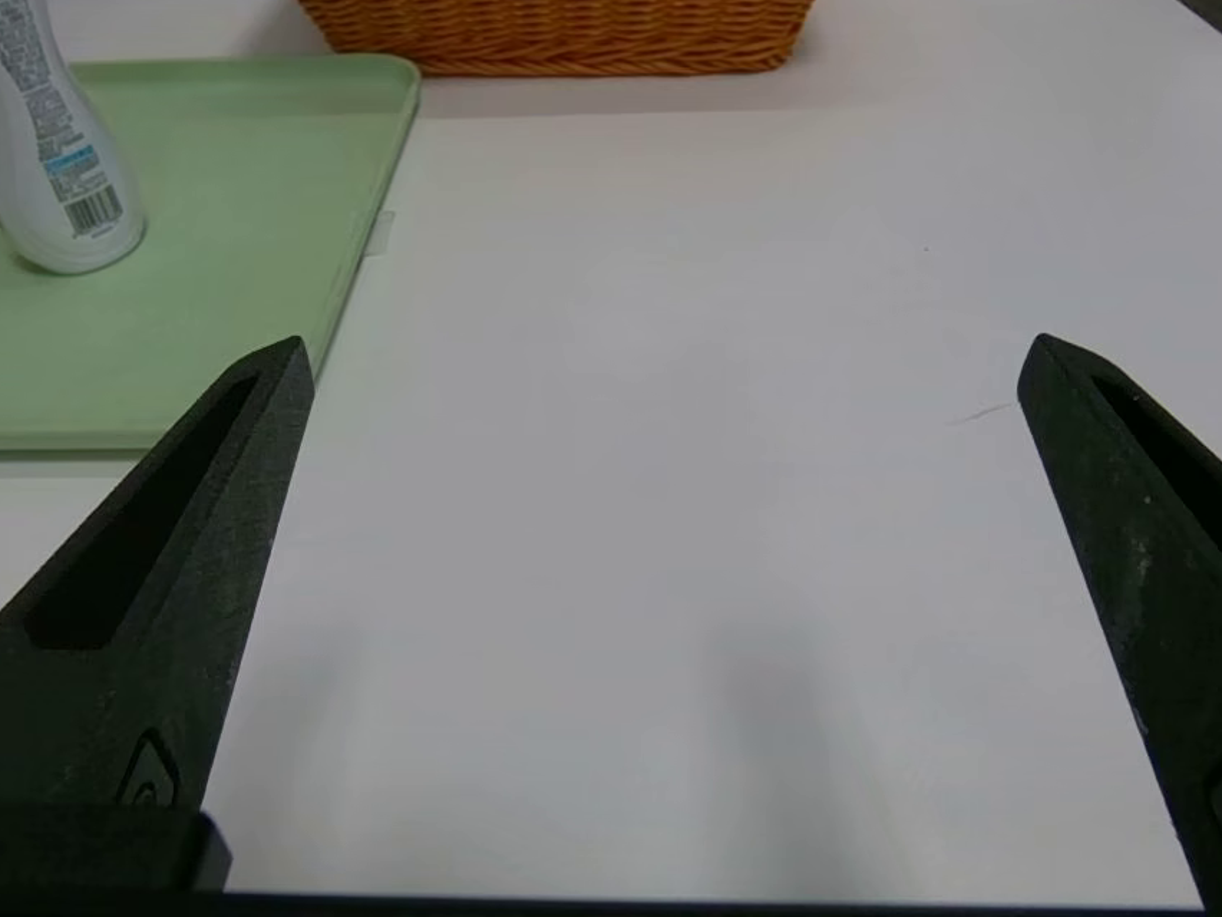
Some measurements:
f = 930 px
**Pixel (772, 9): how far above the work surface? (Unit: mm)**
It's 35 mm up.

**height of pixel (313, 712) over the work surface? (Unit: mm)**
Its height is 0 mm.

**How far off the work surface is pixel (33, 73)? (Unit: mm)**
It's 74 mm up.

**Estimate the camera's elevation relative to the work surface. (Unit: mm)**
It's 186 mm up.

